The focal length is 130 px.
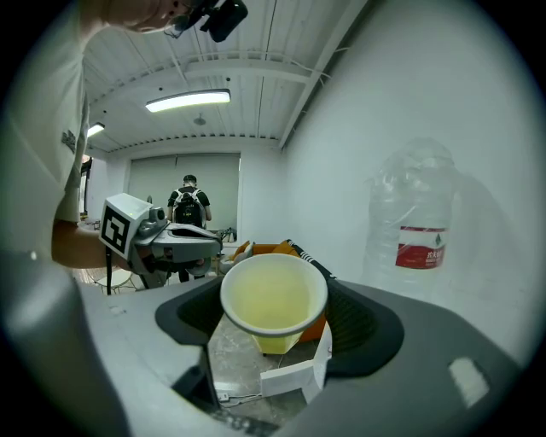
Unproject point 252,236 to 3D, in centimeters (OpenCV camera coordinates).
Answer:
(-50.1, 45.5, 279.1)

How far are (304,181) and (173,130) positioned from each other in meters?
2.915

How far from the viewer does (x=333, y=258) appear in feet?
3.244

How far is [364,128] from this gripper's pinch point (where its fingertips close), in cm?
100.6

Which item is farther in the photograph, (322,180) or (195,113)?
(195,113)

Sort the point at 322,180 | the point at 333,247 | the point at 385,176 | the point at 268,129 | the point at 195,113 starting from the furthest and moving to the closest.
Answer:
the point at 268,129, the point at 195,113, the point at 322,180, the point at 333,247, the point at 385,176

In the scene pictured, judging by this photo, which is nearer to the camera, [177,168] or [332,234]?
[332,234]

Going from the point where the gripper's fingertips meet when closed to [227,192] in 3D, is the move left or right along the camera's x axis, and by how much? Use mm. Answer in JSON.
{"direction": "left", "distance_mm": 1113}

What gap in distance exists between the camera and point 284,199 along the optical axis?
9.187 ft

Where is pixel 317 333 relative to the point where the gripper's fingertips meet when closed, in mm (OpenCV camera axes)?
(331, 832, 641)

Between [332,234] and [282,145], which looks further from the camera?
[282,145]

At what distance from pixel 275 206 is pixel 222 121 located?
2.044 metres

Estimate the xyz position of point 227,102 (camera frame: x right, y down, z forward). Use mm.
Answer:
(-727, -1737, 1528)

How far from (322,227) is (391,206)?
0.989 meters

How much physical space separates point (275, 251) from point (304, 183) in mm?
1166

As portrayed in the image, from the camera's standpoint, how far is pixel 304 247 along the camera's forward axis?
5.346 feet

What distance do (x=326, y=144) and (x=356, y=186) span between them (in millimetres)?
639

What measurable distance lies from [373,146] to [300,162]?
133.4 centimetres

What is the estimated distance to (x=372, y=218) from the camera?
0.323m

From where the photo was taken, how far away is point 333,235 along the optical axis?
3.382 feet

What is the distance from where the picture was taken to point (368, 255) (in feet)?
1.057

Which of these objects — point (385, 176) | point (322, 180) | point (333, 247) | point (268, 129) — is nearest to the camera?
point (385, 176)

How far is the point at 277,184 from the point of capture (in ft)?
9.236

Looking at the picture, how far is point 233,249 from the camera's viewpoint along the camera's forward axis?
275.2 centimetres

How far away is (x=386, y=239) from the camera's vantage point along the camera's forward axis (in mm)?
265

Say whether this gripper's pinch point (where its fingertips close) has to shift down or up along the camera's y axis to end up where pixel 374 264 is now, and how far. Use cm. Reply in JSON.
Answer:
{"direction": "down", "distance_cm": 8.1}

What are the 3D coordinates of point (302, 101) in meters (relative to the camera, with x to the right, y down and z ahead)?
(0.353, -1.477, 1.309)
